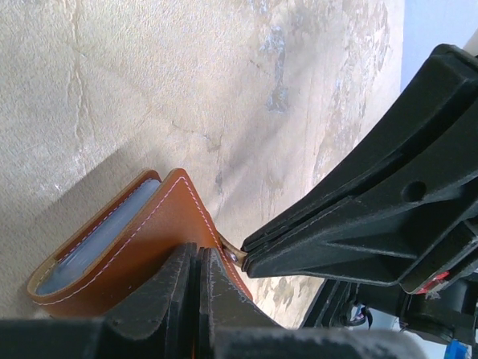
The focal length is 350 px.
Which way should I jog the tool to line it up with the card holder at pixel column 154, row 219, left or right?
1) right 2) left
2
